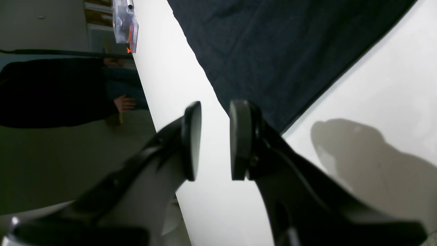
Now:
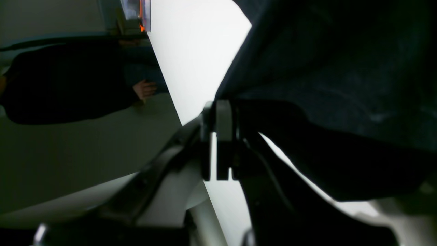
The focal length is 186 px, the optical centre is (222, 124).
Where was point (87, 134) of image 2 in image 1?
[57, 151]
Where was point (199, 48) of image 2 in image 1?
[169, 58]
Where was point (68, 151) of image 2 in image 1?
[32, 167]
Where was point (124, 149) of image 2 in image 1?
[94, 167]
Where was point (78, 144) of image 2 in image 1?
[45, 161]
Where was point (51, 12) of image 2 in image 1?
[40, 35]
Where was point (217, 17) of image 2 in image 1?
[178, 37]
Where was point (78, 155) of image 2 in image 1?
[43, 172]
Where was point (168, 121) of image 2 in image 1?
[143, 141]
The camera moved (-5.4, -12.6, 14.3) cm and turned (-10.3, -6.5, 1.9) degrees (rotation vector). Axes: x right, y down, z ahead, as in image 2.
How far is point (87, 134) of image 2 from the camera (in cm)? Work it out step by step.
Match in image 1: (57, 151)
Lens distortion: small
With the camera's turn undone = (57, 151) rotated by (10.3, 6.5, -1.9) degrees = (93, 121)
Shift in y = 121 - 134 = -13 px
Pixels from centre = 121 - 124 = -3 px
Depth = (focal length * move down - pixels from centre * move ahead) / shift = (186 * (-12.6) - (-3) * 14.3) / (-13) = (-2343.6 - (-42.9)) / (-13) = -2300.7 / (-13) = 177.0 cm
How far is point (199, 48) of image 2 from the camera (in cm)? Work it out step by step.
Match in image 1: (169, 58)
Lens distortion: small
With the camera's turn undone = (169, 58) rotated by (10.3, 6.5, -1.9) degrees = (185, 21)
Shift in y = 21 - 48 = -27 px
Pixels from centre = 21 - 124 = -103 px
Depth = (focal length * move down - pixels from centre * move ahead) / shift = (186 * (-12.6) - (-103) * 14.3) / (-27) = (-2343.6 - (-1472.9)) / (-27) = -870.7 / (-27) = 32.2 cm
